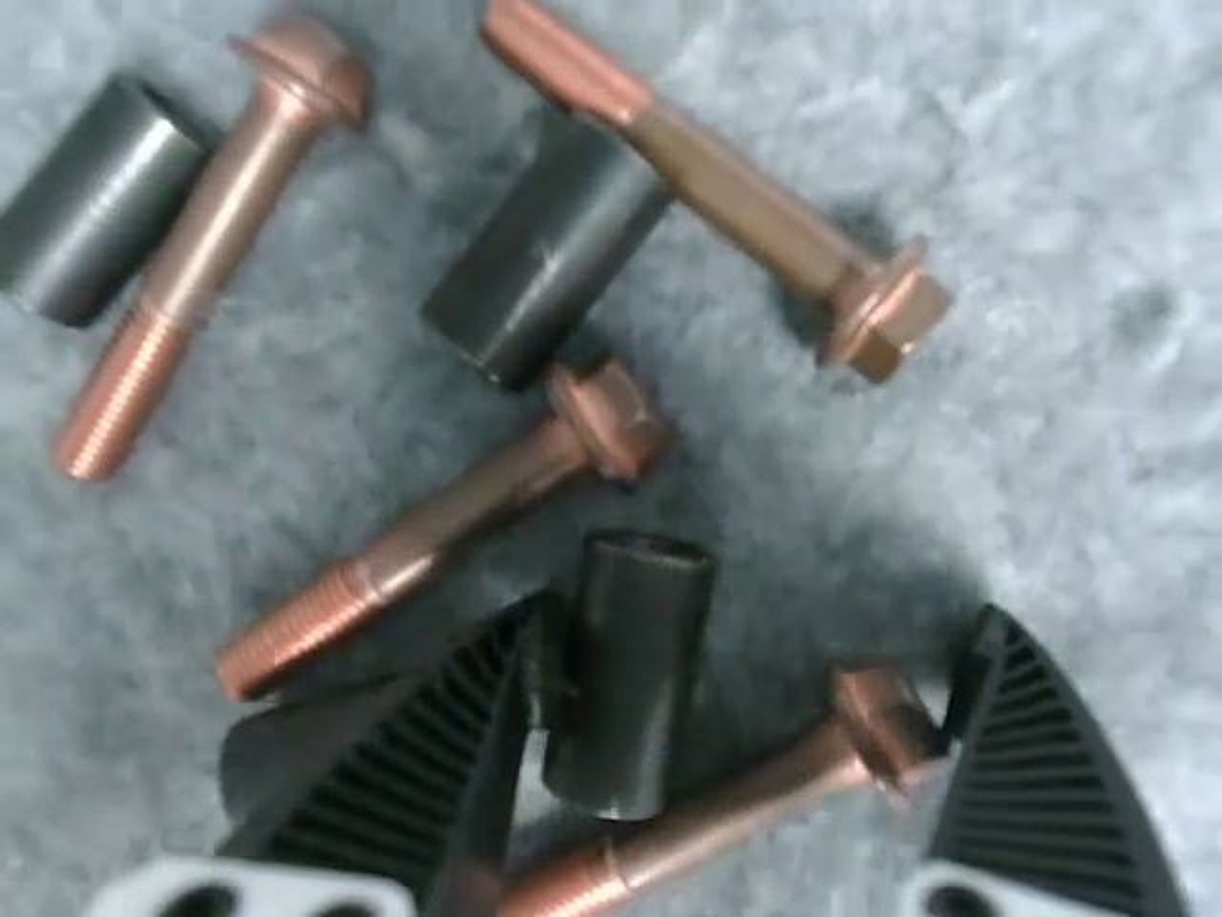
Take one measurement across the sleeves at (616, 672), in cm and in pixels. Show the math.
Physical size ≈ 1.7 cm
Endpoints: (567, 661), (693, 691)
Size in pixels = √((693 - 567)² + (691 - 661)²) = 130 px
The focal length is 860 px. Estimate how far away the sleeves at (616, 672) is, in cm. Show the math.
Depth = focal length × physical size / size in pixels = 860 × 1.7 / 130 = 11.2 cm
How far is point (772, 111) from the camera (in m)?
0.121
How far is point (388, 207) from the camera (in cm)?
12.9
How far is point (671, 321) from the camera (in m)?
0.125
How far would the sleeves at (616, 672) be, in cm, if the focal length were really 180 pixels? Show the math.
Depth = focal length × physical size / size in pixels = 180 × 1.7 / 130 = 2.4 cm
